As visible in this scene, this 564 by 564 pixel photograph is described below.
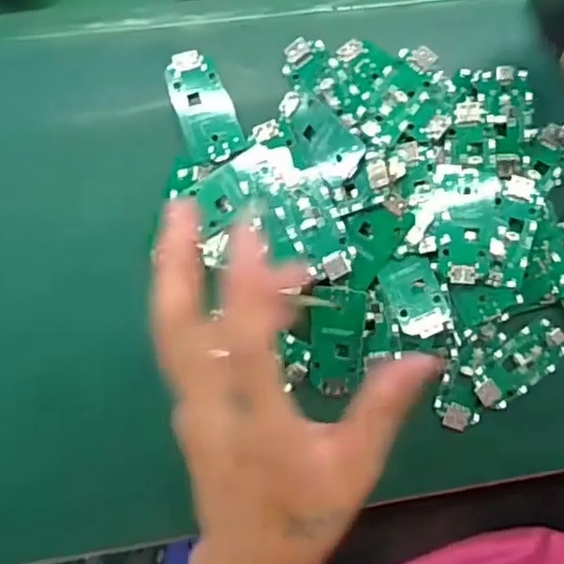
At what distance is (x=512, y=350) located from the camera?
0.372 m

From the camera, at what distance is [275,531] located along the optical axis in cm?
27.6

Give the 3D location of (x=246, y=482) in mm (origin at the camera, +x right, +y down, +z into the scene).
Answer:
(-12, 78, 268)

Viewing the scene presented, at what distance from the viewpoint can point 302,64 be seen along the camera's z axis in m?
0.368

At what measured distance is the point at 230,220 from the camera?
1.207 ft

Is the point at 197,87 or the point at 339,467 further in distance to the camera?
the point at 197,87

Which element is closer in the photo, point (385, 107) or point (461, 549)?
point (385, 107)

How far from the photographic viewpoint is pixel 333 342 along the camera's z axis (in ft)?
1.227

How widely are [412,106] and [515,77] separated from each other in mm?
63

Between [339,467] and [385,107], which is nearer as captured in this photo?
[339,467]

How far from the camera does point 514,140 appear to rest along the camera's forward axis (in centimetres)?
35.2

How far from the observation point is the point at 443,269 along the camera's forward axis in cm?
35.3

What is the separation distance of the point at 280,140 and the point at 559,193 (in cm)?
17.4

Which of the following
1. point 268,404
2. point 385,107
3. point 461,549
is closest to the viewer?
point 268,404

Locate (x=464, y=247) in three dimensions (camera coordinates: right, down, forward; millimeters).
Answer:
(104, -20, 347)

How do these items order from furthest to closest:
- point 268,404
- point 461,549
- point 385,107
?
1. point 461,549
2. point 385,107
3. point 268,404

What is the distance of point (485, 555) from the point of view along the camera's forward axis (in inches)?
17.64

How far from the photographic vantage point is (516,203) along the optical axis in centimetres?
34.8

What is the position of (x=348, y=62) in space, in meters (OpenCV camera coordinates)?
(0.039, -0.131, 0.363)

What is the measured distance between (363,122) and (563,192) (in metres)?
0.133

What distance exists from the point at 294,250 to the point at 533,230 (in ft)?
0.453

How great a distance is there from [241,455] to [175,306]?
64 mm
